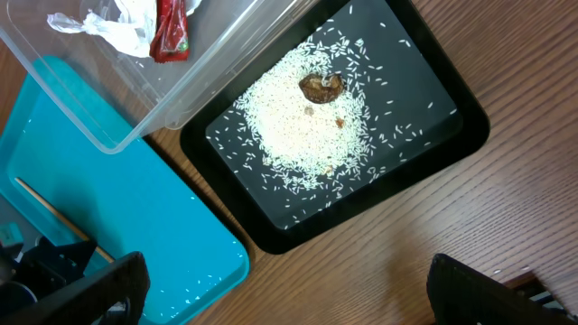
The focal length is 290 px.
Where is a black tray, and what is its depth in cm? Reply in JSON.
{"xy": [452, 136], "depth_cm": 29.0}
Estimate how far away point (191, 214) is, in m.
0.41
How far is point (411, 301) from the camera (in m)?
0.36
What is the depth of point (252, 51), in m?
0.31
